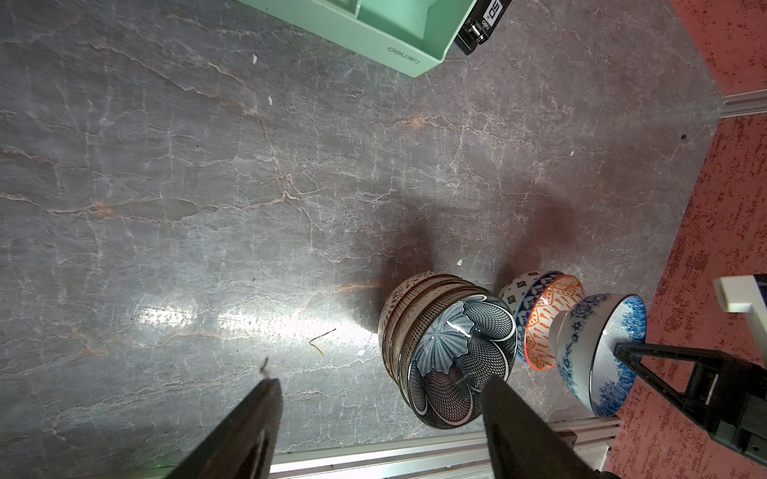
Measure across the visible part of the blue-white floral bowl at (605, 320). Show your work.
Physical span ≈ 11.3 cm
Opposite edges: (596, 415), (598, 294)
Span in pixels = √((598 - 596)² + (415 - 294)²) = 121 px
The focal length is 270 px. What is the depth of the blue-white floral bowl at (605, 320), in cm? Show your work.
Distance = focal length × physical span / span in pixels = 270 × 11.3 / 121 = 25.2 cm
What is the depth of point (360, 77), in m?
0.249
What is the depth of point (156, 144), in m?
0.196
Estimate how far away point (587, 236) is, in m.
0.455
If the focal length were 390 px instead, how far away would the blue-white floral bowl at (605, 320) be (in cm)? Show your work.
Distance = focal length × physical span / span in pixels = 390 × 11.3 / 121 = 36.4 cm
